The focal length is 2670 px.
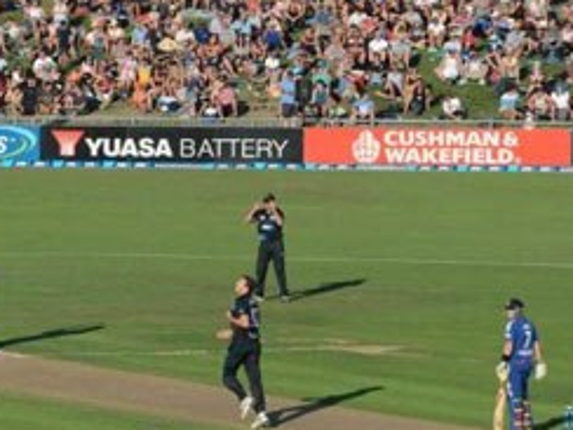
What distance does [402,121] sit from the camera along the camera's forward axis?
78.1 m

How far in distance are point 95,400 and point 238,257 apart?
20107 mm

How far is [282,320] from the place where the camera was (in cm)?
4847

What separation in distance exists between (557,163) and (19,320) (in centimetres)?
3300

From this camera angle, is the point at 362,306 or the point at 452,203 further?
the point at 452,203

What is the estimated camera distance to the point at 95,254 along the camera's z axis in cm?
5846

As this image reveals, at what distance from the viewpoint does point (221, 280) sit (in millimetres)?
54248

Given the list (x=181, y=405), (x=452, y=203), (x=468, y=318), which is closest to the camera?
(x=181, y=405)

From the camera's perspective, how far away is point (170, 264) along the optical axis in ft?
187

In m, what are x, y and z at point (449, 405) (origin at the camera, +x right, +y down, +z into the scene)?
(2.34, 2.74, 38.87)

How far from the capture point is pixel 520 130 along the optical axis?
77.7 meters

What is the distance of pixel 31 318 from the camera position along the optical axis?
47922 millimetres

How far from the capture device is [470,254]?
5958cm

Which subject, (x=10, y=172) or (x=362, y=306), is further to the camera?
(x=10, y=172)

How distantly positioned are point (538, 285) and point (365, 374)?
1309 cm

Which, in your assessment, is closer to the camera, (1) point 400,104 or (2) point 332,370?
(2) point 332,370

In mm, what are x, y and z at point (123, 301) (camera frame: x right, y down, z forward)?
(-3090, 1652, 50573)

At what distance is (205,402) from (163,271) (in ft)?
56.8

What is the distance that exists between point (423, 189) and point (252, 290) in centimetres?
3775

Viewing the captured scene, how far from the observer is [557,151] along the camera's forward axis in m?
77.8

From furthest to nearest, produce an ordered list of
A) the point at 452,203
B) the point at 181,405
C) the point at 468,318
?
the point at 452,203 → the point at 468,318 → the point at 181,405

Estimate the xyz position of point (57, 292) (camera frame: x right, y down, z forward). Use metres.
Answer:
(-4.45, 1.52, 51.84)

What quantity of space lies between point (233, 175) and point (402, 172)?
494cm
